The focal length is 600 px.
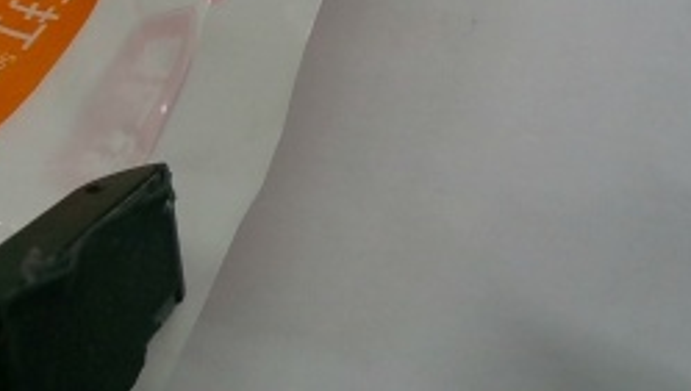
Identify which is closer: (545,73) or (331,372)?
(331,372)

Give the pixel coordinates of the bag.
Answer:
(43, 26)

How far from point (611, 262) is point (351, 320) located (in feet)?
0.22

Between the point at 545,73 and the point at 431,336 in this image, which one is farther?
the point at 545,73

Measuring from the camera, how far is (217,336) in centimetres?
15.0

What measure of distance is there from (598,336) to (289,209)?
0.08 metres

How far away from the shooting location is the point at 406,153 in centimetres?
16.4

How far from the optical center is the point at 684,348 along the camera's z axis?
5.51 inches

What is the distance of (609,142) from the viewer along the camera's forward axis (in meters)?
0.16

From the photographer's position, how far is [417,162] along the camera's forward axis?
16.3 centimetres

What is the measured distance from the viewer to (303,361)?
0.479ft

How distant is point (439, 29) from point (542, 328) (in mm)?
92

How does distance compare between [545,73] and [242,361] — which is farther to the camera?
[545,73]

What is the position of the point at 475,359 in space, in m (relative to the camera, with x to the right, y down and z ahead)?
(0.031, 0.039, 0.143)

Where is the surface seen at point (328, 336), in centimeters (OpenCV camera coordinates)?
(-0.3, 3.3, 14.8)

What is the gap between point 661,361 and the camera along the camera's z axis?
0.14 metres

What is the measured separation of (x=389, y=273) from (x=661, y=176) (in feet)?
0.26

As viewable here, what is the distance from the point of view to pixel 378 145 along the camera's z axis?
16.6 cm
